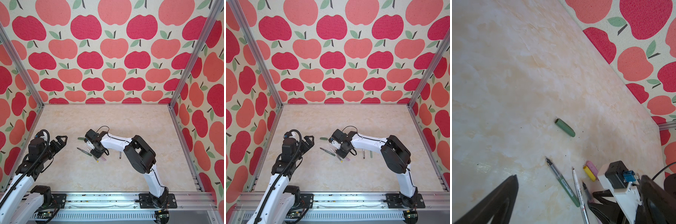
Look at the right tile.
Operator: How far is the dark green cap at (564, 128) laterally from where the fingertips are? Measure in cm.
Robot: 2.8 to the left
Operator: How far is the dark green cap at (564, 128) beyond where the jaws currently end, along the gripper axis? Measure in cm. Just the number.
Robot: 17.7
